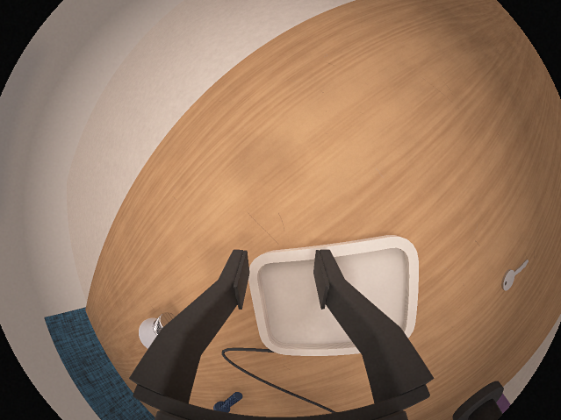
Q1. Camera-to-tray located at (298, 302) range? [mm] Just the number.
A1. 135

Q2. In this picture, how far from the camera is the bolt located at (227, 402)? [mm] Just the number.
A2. 140

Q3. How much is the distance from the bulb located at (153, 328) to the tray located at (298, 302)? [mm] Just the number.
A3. 171

